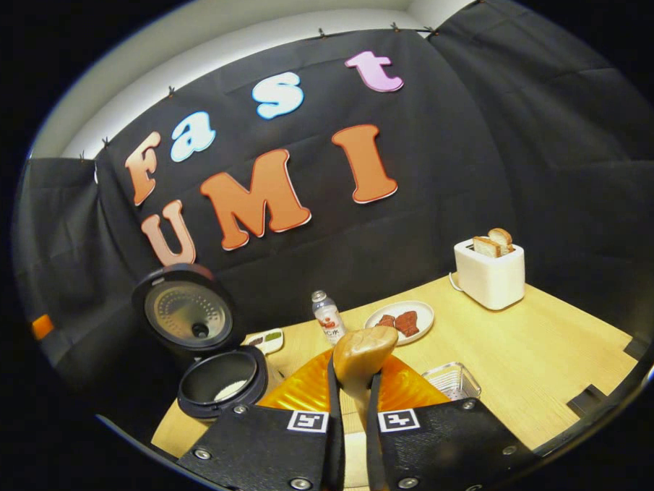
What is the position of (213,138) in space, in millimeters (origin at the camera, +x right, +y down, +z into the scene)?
(-457, -469, 743)

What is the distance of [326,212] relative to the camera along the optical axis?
2.598 ft

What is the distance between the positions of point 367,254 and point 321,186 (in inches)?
12.37

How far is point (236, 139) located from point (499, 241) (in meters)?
0.934

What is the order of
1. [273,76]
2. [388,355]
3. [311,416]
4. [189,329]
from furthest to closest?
1. [273,76]
2. [189,329]
3. [388,355]
4. [311,416]

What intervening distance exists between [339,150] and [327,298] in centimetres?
55.2

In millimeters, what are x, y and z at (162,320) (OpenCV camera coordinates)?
(-369, 186, 394)

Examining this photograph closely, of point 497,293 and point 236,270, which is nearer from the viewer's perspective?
point 497,293

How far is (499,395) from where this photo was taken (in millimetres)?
231

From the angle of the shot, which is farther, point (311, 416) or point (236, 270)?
point (236, 270)

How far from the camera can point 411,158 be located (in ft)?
2.405

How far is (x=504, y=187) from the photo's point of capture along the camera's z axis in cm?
72.1

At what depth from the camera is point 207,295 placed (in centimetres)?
41.8

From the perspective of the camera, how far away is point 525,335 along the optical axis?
326 millimetres

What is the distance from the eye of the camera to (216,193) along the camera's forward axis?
0.784m

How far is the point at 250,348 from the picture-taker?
461 mm

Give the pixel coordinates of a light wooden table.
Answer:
(537, 348)

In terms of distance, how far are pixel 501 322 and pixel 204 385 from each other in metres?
0.729
